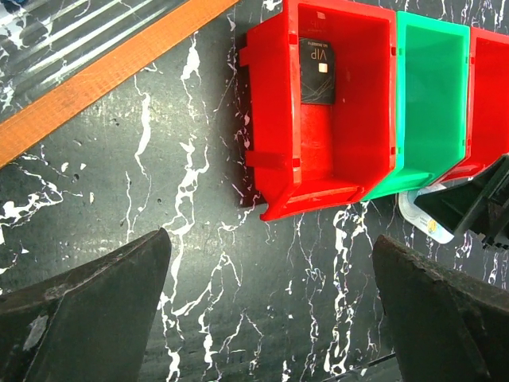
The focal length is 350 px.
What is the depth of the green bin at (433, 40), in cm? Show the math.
Actual size ≈ 17.7 cm
Edges: (412, 188), (442, 21)
Apparent size = √((442 − 412)² + (188 − 21)²) = 170 px
Depth = focal length × actual size ÷ apparent size = 350 × 17.7 ÷ 170 = 36.4 cm
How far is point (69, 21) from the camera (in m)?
0.24
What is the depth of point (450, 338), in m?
0.08
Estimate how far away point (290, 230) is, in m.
0.37
